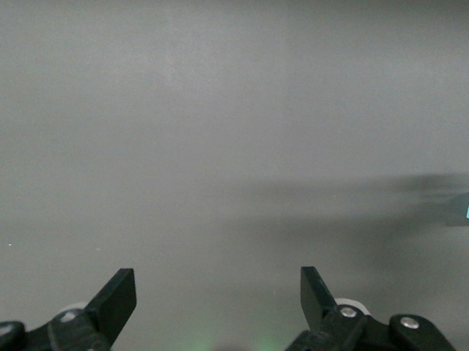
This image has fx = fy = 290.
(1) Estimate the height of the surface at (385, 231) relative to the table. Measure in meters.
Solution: 0.000m
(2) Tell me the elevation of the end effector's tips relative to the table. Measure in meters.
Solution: 0.397m
